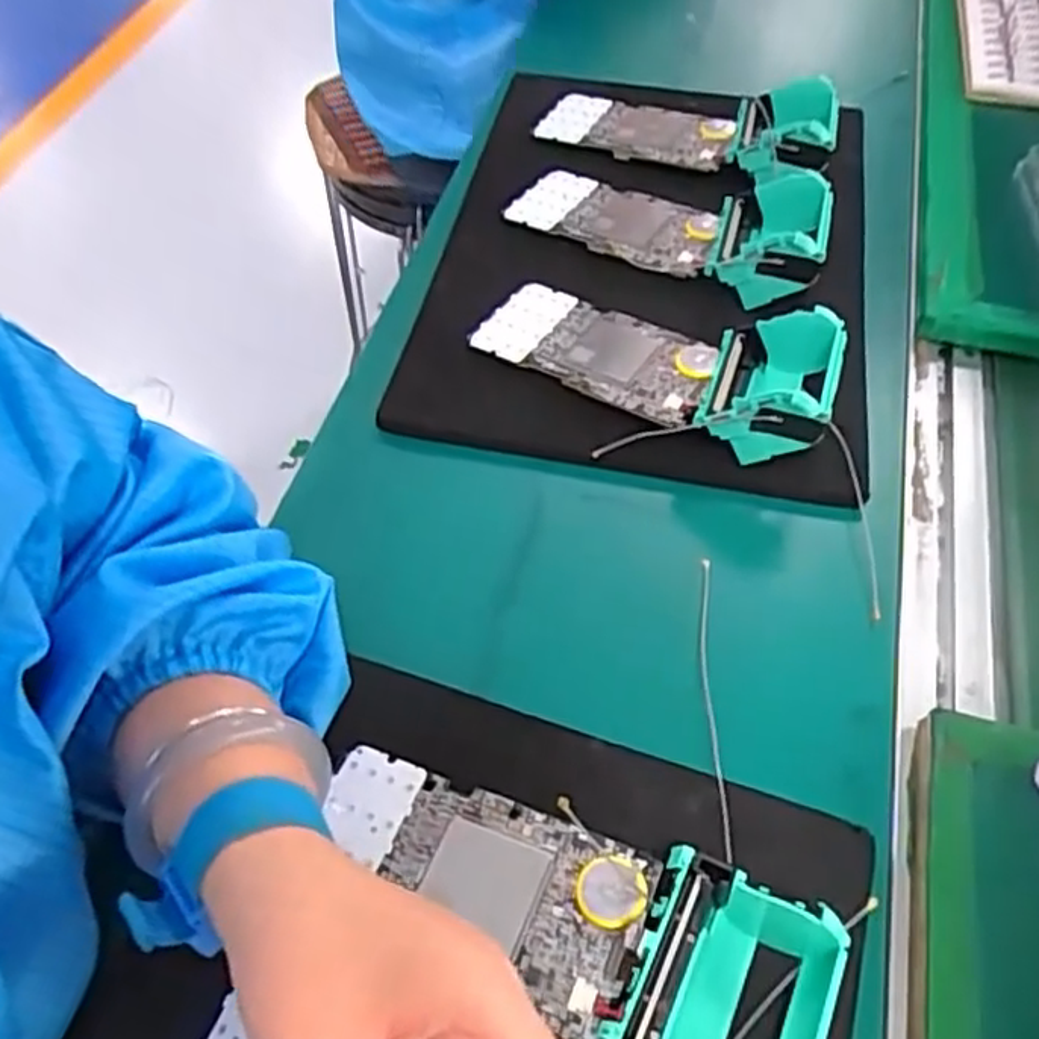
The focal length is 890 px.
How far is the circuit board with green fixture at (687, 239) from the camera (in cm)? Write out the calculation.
Endpoints: (502, 217), (832, 219)
True span ≈ 19.7 cm
Span in the image = √((832 - 502)² + (219 - 217)²) = 330 px
Depth = focal length × true span / span in the image = 890 × 19.7 / 330 = 53.1 cm
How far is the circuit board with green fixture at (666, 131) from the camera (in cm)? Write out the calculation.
Endpoints: (532, 134), (838, 117)
True span ≈ 20.1 cm
Span in the image = √((838 - 532)² + (134 - 117)²) = 306 px
Depth = focal length × true span / span in the image = 890 × 20.1 / 306 = 58.5 cm
